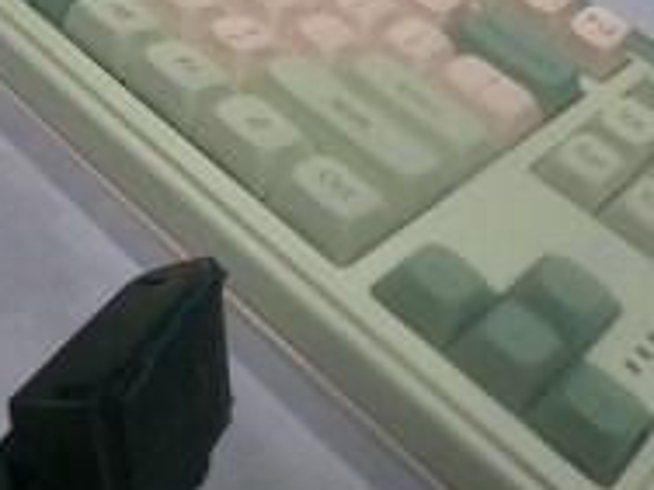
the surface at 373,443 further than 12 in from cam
No
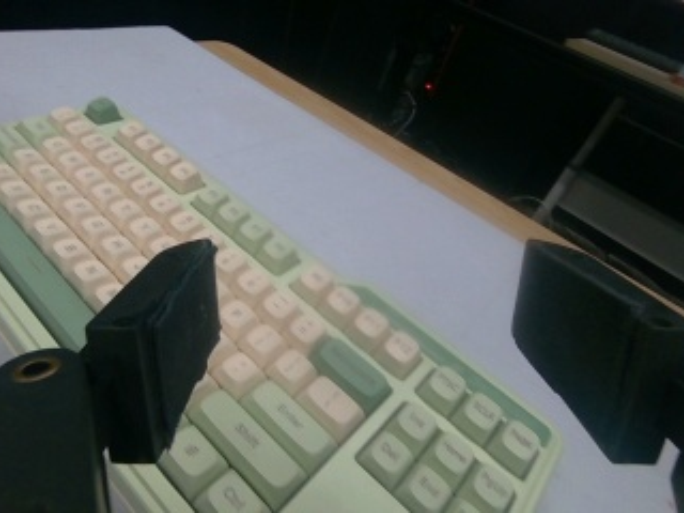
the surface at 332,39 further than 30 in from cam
Yes
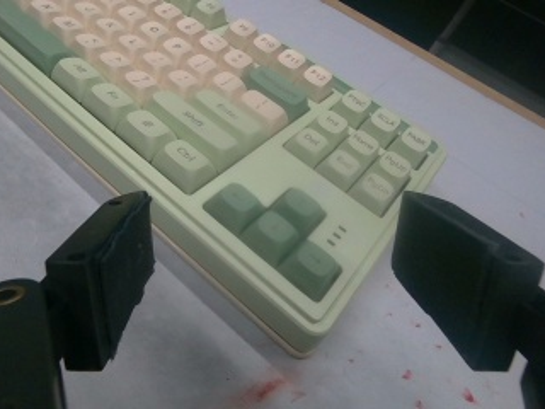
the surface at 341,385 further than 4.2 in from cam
Yes
